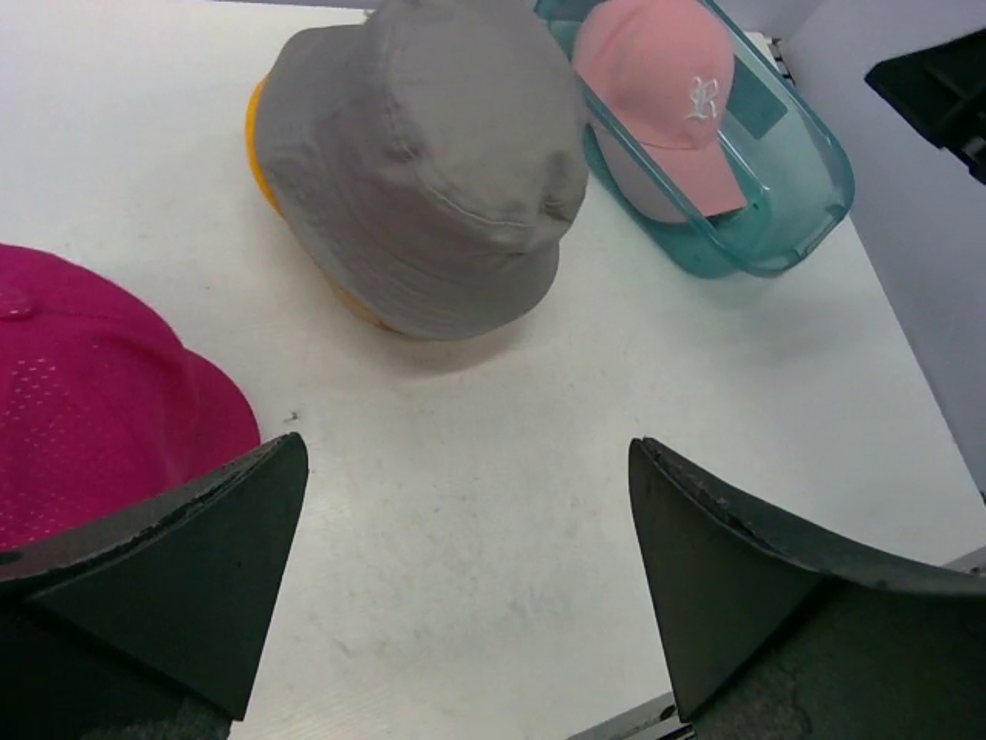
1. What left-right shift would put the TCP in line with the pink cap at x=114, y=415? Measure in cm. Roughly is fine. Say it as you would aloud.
Fourteen centimetres left.
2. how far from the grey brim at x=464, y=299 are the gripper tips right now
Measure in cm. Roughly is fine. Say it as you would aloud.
Twenty-nine centimetres.
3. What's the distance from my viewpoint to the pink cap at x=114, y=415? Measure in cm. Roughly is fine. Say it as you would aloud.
Twenty-four centimetres.
